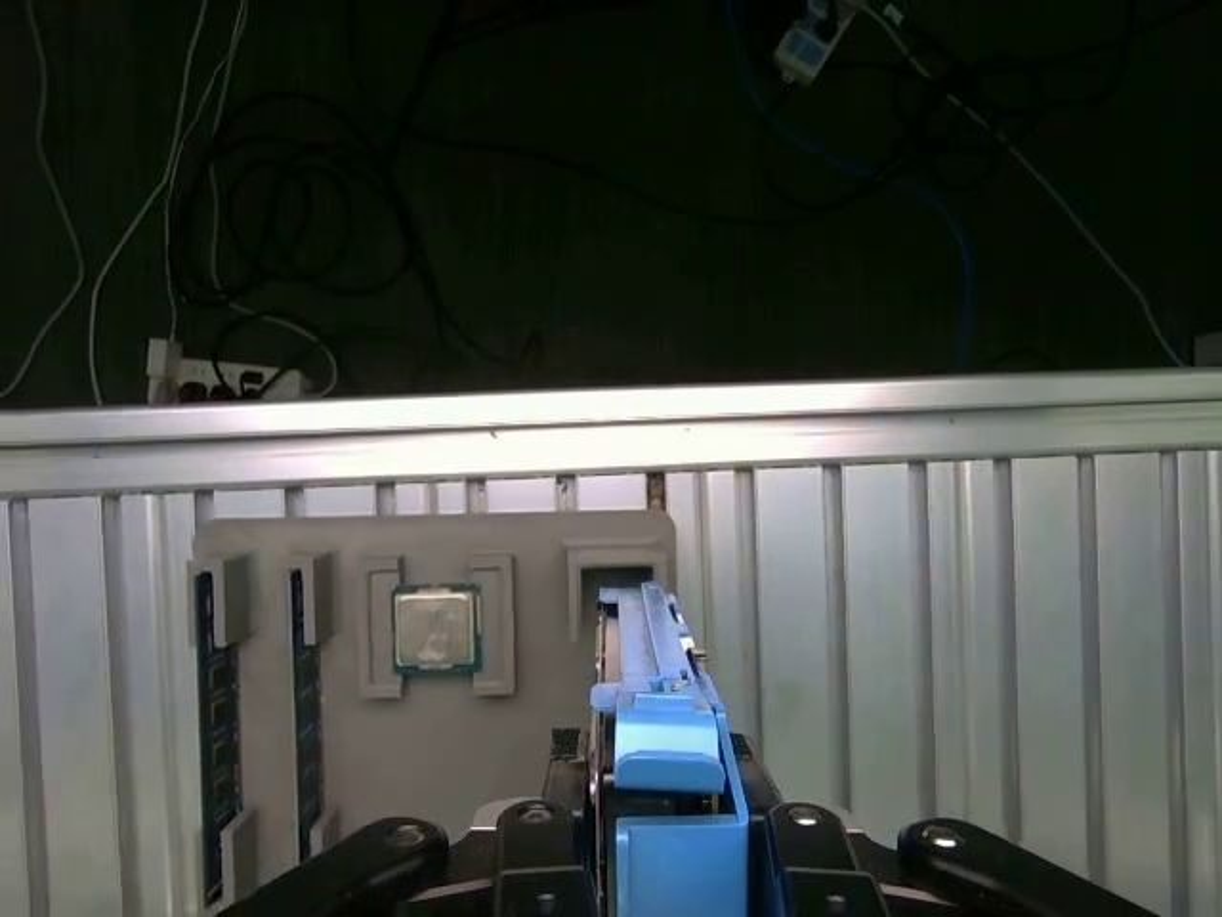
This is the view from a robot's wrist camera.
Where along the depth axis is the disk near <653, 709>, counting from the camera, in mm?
135 millimetres
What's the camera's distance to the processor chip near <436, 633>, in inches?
12.3 inches
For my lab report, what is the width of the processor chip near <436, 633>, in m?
0.036 metres
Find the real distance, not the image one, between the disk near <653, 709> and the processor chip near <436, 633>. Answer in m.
0.197 metres
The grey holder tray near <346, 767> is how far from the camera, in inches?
12.7 inches
